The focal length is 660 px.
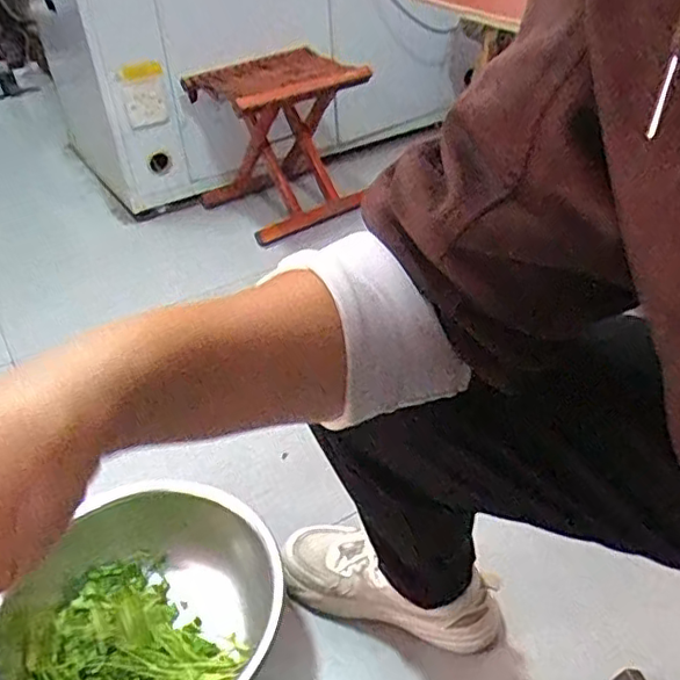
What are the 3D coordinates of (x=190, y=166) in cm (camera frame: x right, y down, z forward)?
(-34.0, -39.6, 149.7)

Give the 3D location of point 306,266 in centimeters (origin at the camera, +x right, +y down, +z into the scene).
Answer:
(-1.5, -3.3, 29.3)

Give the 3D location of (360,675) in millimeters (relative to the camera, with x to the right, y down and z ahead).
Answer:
(21, 347, 674)

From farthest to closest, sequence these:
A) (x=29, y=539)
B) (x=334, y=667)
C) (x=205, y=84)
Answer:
(x=205, y=84), (x=334, y=667), (x=29, y=539)

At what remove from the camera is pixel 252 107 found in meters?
1.202

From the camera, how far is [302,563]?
28.31 inches

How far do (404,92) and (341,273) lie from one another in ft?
5.236

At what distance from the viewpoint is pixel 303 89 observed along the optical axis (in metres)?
1.352

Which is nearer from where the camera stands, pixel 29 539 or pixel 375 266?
pixel 29 539

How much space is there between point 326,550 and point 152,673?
0.214 m

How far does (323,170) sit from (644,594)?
1190 millimetres

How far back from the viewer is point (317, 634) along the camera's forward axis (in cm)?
70.3

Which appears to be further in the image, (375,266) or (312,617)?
(312,617)

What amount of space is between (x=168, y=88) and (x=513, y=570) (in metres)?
1.230

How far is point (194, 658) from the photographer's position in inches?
26.78

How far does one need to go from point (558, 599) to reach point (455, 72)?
1514 mm

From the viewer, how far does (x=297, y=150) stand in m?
1.513

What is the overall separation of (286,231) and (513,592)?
88.0 cm

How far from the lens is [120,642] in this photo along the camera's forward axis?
680mm

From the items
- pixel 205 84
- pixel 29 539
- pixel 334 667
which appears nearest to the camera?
pixel 29 539

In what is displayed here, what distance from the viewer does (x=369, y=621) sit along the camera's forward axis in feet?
2.321

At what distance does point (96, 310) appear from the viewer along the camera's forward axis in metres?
1.730

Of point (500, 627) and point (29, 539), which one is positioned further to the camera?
point (500, 627)
